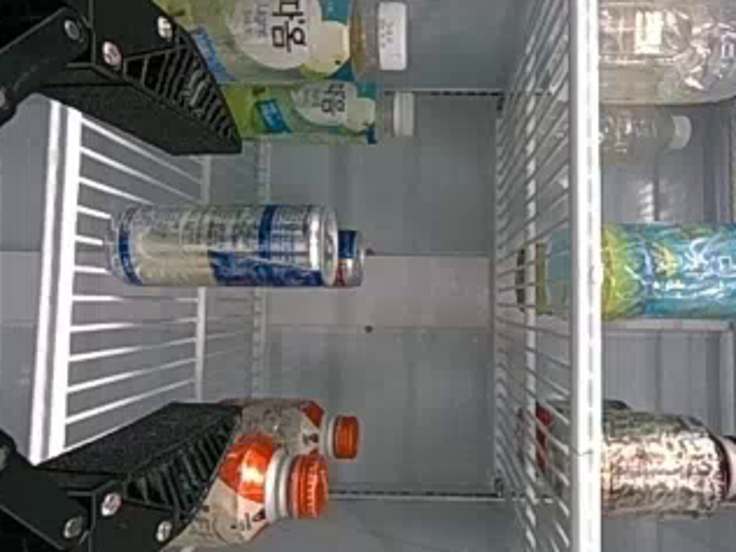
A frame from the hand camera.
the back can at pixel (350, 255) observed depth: 439 millimetres.
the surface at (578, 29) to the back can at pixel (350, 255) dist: 250 millimetres.
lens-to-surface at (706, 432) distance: 293 millimetres.
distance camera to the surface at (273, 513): 315 millimetres.
